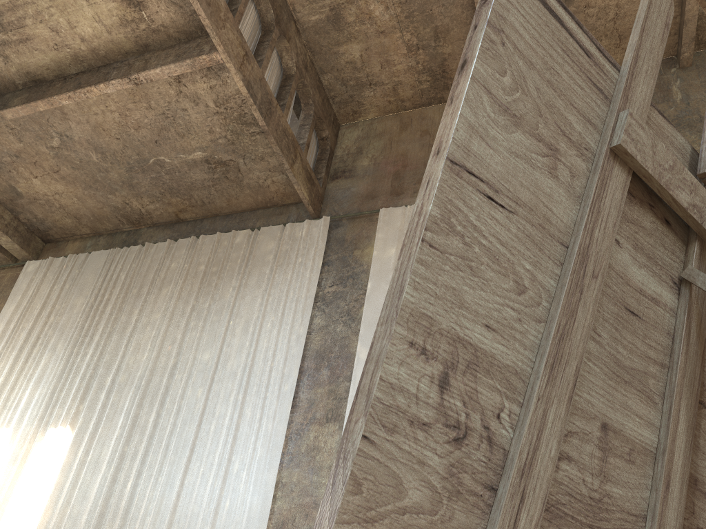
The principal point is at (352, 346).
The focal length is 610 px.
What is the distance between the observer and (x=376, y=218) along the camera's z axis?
11.2 meters

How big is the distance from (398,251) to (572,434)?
9927mm

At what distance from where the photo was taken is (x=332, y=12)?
1096 cm

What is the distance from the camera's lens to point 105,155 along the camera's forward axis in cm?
1176

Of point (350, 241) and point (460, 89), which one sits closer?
point (460, 89)

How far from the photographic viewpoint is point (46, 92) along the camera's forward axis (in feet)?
33.4

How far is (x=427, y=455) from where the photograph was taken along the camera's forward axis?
1.46 feet

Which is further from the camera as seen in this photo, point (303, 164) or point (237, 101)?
point (303, 164)

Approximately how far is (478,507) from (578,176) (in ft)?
1.09

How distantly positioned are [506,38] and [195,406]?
997 centimetres

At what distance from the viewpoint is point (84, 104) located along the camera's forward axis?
423 inches

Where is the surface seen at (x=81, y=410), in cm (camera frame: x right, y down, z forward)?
(-489, 116, 1092)

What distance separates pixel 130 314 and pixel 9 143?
409 centimetres

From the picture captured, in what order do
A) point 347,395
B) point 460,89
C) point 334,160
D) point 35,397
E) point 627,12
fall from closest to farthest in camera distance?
point 460,89 < point 347,395 < point 627,12 < point 35,397 < point 334,160

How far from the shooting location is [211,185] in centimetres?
1206

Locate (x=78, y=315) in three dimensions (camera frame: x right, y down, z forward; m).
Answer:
(-5.61, -0.64, 12.37)

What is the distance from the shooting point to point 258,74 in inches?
383

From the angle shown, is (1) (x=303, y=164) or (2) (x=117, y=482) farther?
(1) (x=303, y=164)

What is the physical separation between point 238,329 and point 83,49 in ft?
16.9

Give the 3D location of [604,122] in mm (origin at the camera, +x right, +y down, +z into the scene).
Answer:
(258, -229, 619)

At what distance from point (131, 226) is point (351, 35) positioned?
6.23m

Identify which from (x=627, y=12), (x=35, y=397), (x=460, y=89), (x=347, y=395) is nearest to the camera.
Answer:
(x=460, y=89)

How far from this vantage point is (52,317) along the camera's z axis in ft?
41.4
